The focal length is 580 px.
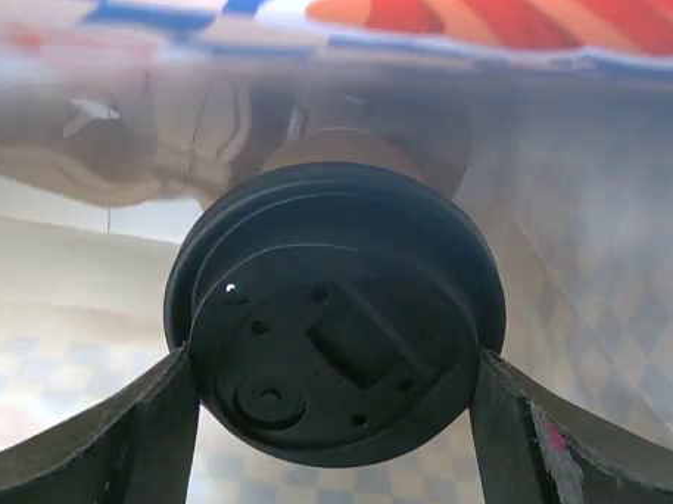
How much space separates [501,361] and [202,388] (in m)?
0.072

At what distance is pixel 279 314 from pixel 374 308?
0.023m

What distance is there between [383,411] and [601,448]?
0.243 ft

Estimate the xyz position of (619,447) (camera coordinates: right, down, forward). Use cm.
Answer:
(4.2, 2.9, 8.2)

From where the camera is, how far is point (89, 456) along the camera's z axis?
0.082 m

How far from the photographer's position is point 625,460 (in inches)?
2.98

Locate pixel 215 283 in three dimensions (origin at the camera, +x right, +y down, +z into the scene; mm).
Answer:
(-27, 7, 131)

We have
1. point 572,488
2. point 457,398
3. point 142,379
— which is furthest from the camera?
point 457,398

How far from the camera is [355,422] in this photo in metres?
0.152

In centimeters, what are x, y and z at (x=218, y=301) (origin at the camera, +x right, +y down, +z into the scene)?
(-2.7, 1.1, 13.2)

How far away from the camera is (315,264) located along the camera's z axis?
0.129 m

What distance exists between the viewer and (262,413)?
14.8 cm

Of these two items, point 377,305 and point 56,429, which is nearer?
point 56,429

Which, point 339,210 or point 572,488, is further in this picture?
point 339,210

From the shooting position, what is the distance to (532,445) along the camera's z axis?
3.87 inches

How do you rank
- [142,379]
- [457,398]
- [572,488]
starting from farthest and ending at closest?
[457,398]
[142,379]
[572,488]

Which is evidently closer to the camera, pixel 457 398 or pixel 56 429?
pixel 56 429

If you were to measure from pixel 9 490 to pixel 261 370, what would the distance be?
0.264 feet

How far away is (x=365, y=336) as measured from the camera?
0.139 metres

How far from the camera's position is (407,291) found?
0.430ft

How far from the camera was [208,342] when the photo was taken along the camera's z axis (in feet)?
0.447

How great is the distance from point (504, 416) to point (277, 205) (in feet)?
0.226
